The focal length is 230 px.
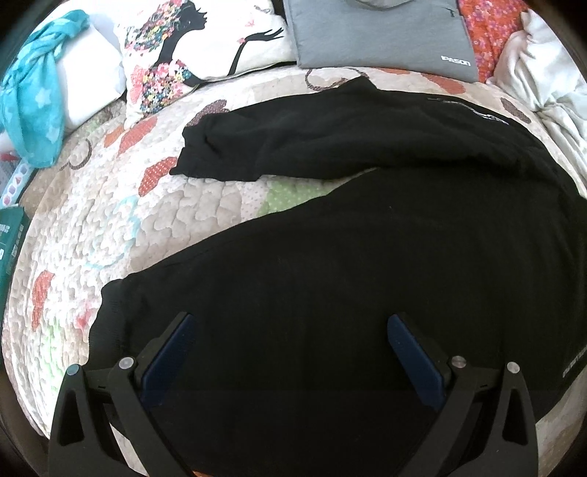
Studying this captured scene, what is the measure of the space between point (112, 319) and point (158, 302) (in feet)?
0.15

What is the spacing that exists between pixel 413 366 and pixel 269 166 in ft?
0.51

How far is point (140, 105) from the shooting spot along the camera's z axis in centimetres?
29.8

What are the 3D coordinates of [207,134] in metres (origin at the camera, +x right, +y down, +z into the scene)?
(-0.091, -0.121, 0.207)

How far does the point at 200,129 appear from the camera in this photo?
0.21 metres

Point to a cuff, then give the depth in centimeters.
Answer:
(191,154), 20.7 centimeters

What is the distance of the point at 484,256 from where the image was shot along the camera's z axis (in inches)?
4.01

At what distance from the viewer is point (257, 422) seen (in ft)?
0.28

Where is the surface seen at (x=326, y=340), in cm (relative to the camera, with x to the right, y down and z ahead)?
(1.6, 4.5, 10.2)

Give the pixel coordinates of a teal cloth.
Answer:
(33, 91)

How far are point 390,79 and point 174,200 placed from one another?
1.129 feet

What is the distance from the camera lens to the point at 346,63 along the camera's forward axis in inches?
11.12

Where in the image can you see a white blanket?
[542,66]

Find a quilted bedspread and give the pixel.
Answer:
(91,228)

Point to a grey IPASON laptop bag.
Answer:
(378,37)

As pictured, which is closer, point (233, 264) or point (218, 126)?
point (233, 264)

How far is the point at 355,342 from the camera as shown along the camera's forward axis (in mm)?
99

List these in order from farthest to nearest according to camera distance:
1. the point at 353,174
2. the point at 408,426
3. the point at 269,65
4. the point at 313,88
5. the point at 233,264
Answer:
the point at 269,65 → the point at 313,88 → the point at 353,174 → the point at 233,264 → the point at 408,426

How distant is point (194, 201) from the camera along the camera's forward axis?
7.28 inches

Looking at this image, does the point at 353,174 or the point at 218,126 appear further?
the point at 218,126

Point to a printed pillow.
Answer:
(191, 48)

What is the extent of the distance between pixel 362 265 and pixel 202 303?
0.301 feet

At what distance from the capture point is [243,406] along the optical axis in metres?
0.09
